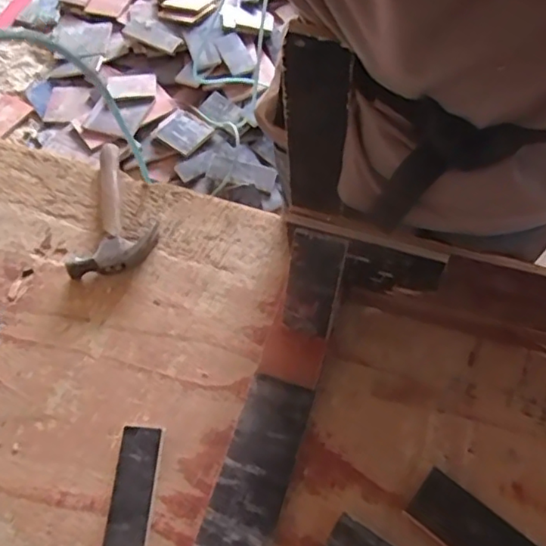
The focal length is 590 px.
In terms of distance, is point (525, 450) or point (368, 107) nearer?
point (368, 107)

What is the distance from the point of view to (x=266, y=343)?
0.752 meters

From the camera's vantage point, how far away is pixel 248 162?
5.714 ft

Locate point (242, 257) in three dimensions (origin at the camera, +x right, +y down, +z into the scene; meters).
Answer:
(-0.044, -0.022, 0.847)

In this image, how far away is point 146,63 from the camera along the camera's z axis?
195.9 cm

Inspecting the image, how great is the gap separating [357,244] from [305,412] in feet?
0.707

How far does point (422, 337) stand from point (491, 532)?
0.802 ft

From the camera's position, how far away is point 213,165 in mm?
1717

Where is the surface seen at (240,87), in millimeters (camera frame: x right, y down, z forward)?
(-102, -578, 1825)

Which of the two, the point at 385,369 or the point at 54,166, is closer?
the point at 385,369

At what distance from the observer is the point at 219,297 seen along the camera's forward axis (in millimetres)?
815

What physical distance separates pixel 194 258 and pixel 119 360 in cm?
18.0

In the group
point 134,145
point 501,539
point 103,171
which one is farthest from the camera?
point 134,145

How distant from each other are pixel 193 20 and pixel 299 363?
1.615 metres

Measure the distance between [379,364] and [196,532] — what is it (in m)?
0.300

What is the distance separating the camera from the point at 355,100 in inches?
19.76

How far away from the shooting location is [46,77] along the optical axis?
6.698 feet

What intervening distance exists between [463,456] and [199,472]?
312 mm

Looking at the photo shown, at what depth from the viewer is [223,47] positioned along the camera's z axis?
1921 mm

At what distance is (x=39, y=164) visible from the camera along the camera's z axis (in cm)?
94.9

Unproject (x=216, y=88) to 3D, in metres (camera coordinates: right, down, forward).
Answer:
(-0.178, -0.583, 1.855)

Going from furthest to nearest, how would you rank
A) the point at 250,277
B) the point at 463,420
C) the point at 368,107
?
the point at 250,277 > the point at 463,420 > the point at 368,107
